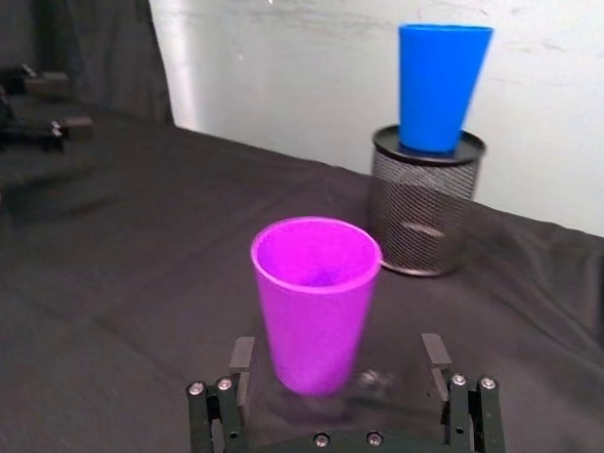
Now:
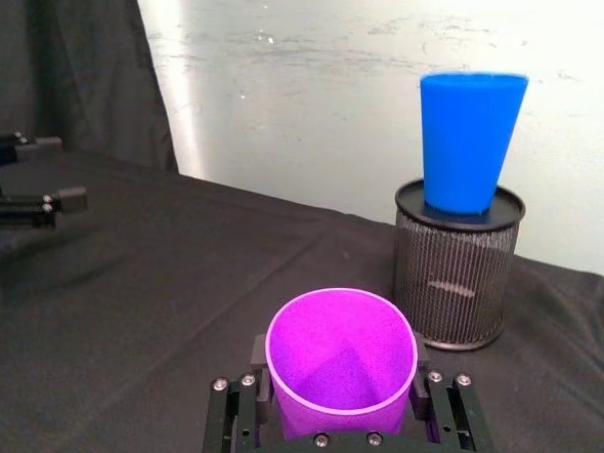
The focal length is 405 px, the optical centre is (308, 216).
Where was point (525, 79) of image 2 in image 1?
[491, 30]
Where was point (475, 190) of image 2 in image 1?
[442, 128]
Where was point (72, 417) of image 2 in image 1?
[79, 312]
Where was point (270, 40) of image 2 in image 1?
[269, 0]
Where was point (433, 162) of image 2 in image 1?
[407, 103]
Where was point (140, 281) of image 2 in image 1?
[139, 213]
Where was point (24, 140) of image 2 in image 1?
[31, 74]
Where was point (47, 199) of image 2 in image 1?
[56, 125]
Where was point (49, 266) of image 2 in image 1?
[53, 198]
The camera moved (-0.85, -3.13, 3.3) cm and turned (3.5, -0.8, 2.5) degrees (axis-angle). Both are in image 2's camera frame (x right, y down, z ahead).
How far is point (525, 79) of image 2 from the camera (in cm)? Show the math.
Match in image 1: (491, 30)
Lens distortion: small
With the camera's turn undone = (491, 30) rotated by (-3.5, 0.8, -2.5) degrees = (485, 50)
Shift in x = 485 − 525 = -40 px
Pixels from centre = 485 − 308 = 177 px
Depth = (focal length × move right − pixels from centre × move ahead) / shift = (405 × (-0.85) − 177 × 3.3) / (-40) = (-344.25 − 584.1) / (-40) = -928.35 / (-40) = 23.2 cm
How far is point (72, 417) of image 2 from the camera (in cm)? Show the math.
Match in image 1: (79, 312)
Lens distortion: small
With the camera's turn undone = (79, 312) rotated by (-3.5, 0.8, -2.5) degrees = (88, 348)
Shift in y = 348 − 417 = -69 px
Pixels from centre = 348 − 216 = 132 px
Depth = (focal length × move down − pixels from centre × move ahead) / shift = (405 × (-3.13) − 132 × 3.3) / (-69) = (-1267.65 − 435.6) / (-69) = -1703.25 / (-69) = 24.7 cm
